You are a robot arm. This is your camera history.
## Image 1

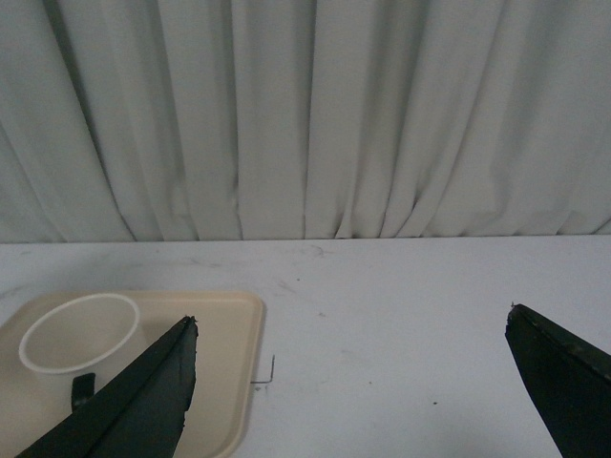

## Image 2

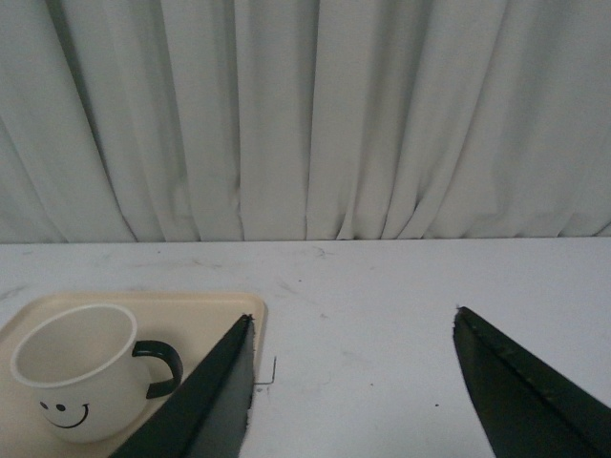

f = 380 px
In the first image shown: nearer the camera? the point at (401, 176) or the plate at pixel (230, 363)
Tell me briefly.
The plate at pixel (230, 363) is the nearer one.
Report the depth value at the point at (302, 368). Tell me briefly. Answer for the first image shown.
Close to 420 mm.
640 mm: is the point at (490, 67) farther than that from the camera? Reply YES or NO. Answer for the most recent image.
NO
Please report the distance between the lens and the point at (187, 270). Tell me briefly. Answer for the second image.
572 mm, roughly.
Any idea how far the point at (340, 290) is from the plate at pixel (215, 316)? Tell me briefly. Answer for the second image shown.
I get 173 mm.
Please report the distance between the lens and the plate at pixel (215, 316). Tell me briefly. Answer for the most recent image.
Estimated at 483 mm.
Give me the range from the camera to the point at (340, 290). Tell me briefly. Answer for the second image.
I'd estimate 535 mm.
